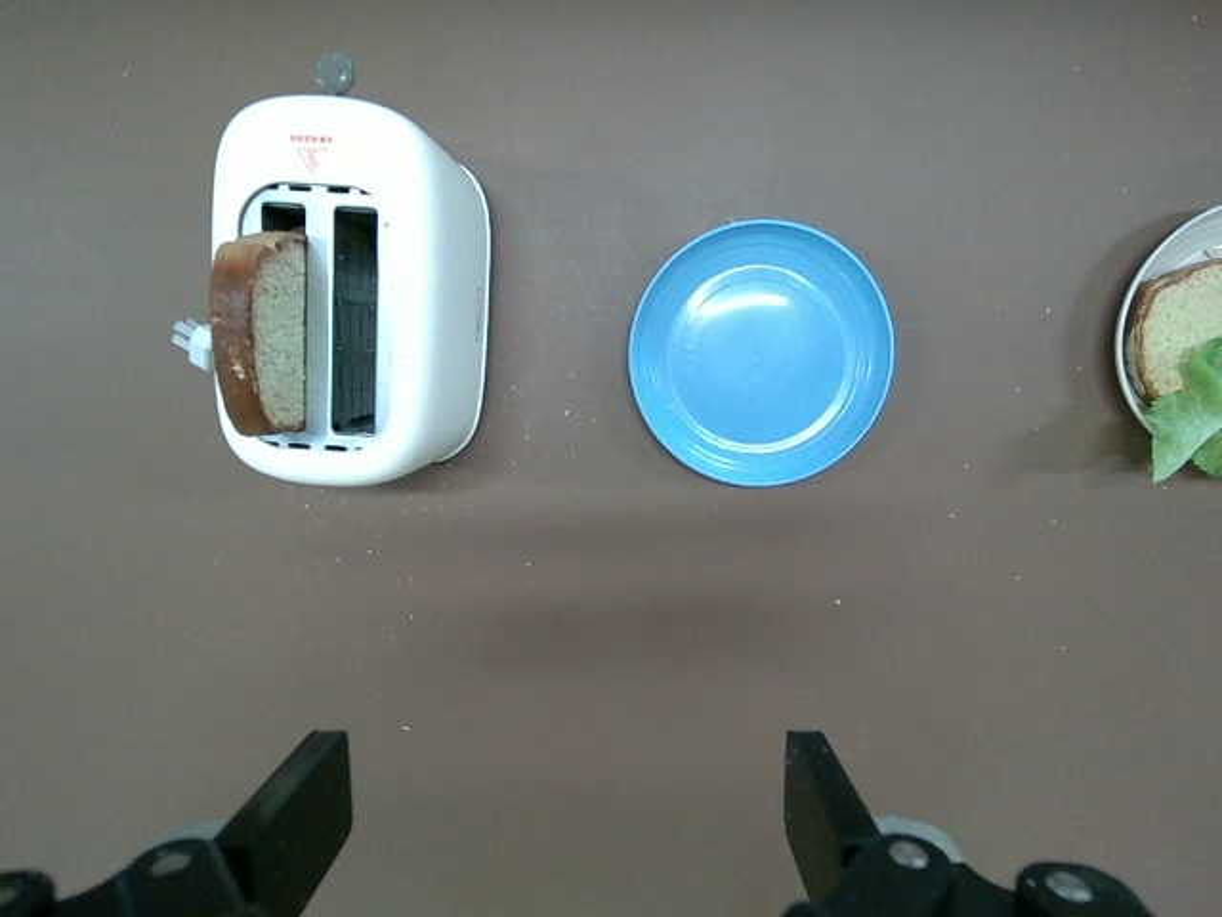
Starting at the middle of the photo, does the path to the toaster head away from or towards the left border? towards
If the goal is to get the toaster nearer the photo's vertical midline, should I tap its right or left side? left
